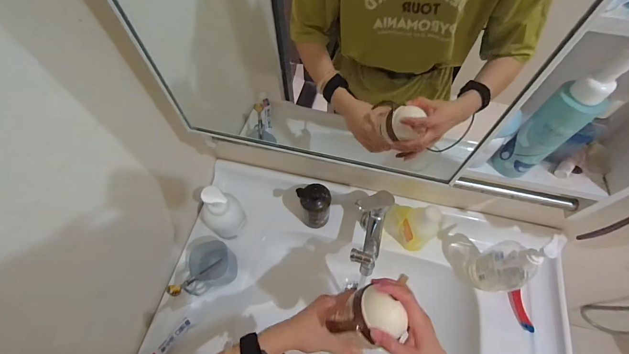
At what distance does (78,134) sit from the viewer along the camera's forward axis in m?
0.374

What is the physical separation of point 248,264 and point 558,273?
0.658 metres

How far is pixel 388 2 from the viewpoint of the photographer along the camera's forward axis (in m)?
0.585

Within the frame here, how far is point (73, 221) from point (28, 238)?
62 mm

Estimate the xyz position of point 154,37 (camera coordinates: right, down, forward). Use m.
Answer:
(-0.240, -0.209, 0.437)

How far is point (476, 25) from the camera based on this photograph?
0.592 m

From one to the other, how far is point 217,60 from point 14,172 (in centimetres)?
52.2

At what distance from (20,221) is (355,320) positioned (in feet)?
1.354

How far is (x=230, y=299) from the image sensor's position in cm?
63.5

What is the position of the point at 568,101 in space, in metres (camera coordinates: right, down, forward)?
(0.246, -0.073, 0.282)

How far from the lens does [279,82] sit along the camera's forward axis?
1.080 meters

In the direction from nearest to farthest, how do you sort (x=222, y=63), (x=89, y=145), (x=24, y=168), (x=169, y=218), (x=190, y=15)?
(x=24, y=168) < (x=89, y=145) < (x=190, y=15) < (x=169, y=218) < (x=222, y=63)

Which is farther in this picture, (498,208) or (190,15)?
(498,208)

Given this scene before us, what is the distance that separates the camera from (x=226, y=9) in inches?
27.64

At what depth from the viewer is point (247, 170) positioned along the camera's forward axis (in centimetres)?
84.4

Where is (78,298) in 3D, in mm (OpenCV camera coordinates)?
(-360, 185, 444)

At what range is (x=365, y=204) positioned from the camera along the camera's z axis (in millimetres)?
593

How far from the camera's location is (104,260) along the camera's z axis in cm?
47.8

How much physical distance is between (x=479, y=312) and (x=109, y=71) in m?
0.832

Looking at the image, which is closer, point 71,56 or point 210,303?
point 71,56

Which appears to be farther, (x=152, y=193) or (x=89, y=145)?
(x=152, y=193)

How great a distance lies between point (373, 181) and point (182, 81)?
1.575 ft

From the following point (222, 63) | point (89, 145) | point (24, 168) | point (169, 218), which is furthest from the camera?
point (222, 63)
